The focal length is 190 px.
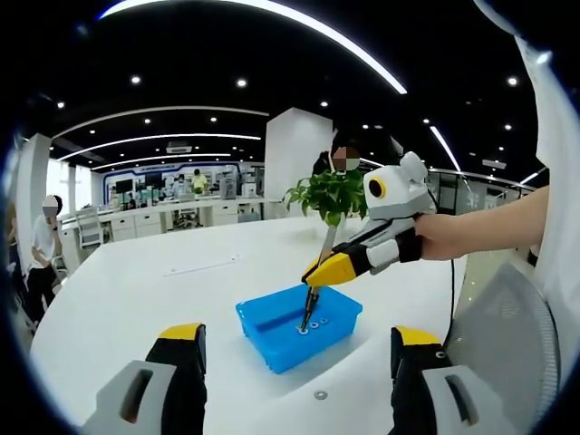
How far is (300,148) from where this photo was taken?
9.268 feet

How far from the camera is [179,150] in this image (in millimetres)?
4042

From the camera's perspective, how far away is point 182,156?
425.9 centimetres

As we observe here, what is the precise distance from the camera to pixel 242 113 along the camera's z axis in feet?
10.573

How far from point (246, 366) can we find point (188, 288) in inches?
10.72

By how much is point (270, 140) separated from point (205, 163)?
7.772ft

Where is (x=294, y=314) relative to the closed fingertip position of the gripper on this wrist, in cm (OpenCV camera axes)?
(-1.4, 8.7, 21.1)

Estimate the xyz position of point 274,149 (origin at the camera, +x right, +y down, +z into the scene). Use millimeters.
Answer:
(-479, -1521, 3163)

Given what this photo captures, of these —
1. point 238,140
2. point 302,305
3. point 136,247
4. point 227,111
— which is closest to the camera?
point 302,305

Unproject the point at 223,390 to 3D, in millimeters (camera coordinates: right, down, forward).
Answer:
(-96, 192, 163)

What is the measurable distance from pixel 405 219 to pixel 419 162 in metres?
0.074

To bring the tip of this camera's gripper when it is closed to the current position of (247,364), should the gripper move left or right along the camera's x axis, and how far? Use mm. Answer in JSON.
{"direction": "left", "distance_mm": 77}

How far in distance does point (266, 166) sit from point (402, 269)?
3359 mm

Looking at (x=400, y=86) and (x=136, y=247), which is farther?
(x=400, y=86)

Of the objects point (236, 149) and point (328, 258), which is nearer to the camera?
point (328, 258)

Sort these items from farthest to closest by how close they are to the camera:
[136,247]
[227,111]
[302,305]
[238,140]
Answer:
[238,140], [227,111], [136,247], [302,305]

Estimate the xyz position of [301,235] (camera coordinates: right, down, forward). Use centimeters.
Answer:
(0.2, 0.2, 90.3)

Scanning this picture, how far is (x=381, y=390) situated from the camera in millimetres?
166

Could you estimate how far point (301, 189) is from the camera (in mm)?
823

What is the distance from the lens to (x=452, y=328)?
24.8 cm

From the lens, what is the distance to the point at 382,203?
21.4 cm

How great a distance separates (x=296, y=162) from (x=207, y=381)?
9.777 feet

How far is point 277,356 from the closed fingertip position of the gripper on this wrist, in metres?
0.112

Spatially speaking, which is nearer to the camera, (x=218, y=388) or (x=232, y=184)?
(x=218, y=388)

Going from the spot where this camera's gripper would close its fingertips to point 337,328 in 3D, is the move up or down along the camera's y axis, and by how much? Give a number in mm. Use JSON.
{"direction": "down", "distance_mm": 76}

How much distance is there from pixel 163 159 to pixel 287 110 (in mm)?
3840

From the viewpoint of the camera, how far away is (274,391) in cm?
17.5
